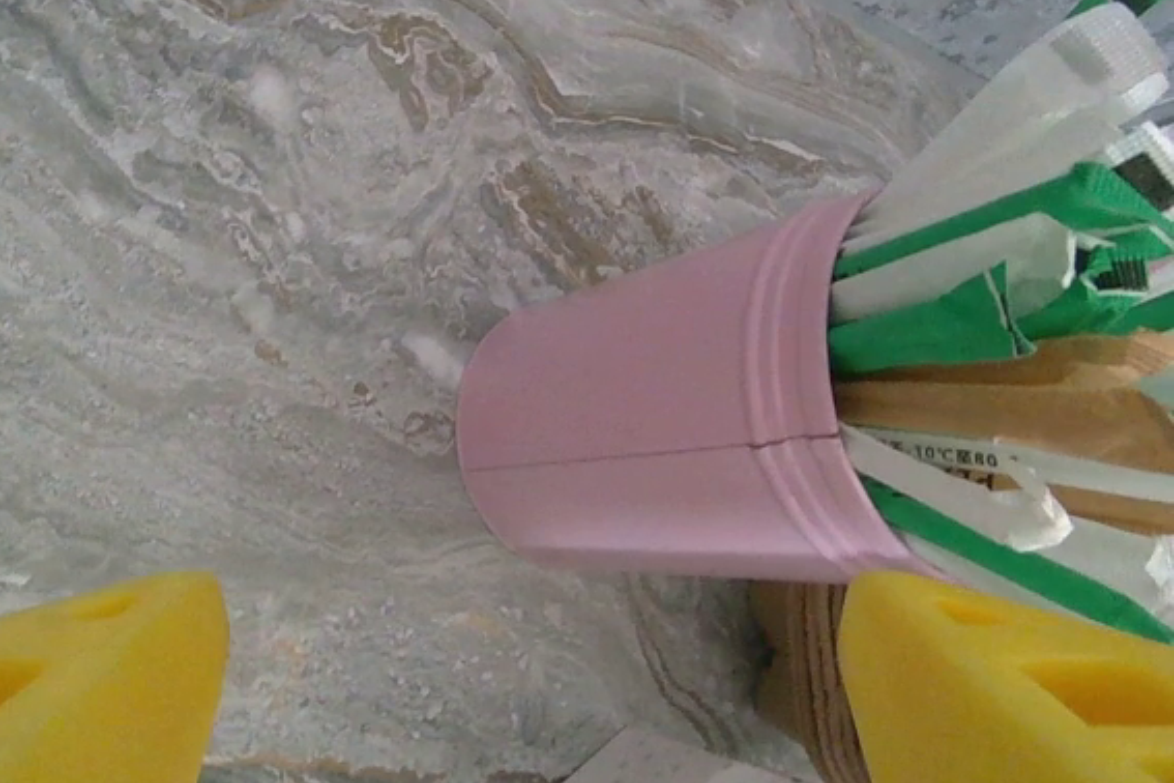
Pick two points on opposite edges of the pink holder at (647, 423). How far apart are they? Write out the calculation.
Real size ~ 9.2 cm
Edge pixels: (652, 265), (704, 574)
Size in pixels = sqrt((704 - 652)**2 + (574 - 265)**2) = 313 px
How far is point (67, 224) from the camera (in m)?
0.237
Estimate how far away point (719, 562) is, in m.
0.228
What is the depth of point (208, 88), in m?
0.270
